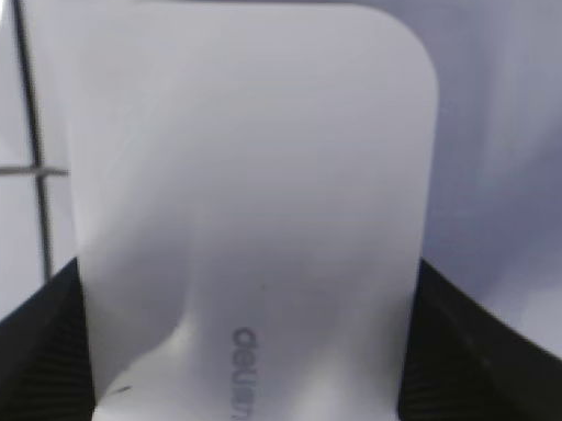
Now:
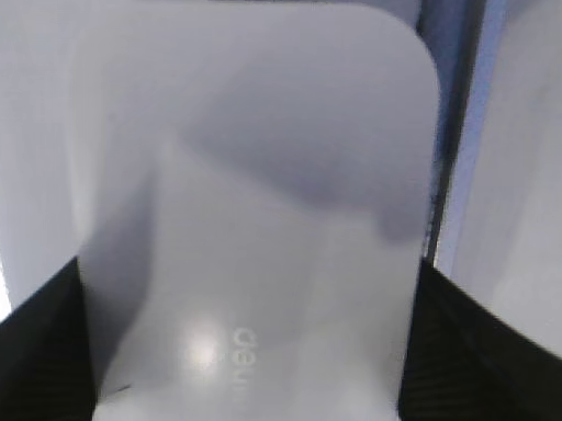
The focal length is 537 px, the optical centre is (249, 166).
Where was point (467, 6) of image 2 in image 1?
out of view
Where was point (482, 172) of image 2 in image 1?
out of view
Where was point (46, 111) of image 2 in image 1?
out of view
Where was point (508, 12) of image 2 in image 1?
out of view
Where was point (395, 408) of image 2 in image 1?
moved
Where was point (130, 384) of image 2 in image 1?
moved
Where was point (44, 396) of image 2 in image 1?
on the gripper
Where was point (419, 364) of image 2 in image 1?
on the gripper
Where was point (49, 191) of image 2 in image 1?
out of view
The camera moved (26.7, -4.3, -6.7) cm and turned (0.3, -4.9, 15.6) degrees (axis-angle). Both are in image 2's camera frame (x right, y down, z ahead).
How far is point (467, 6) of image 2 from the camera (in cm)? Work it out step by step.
In image 1: out of view, so can't triangulate
Depth ≈ 12.3 cm
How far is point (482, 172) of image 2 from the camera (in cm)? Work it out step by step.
In image 1: out of view, so can't triangulate
Depth ≈ 15.2 cm
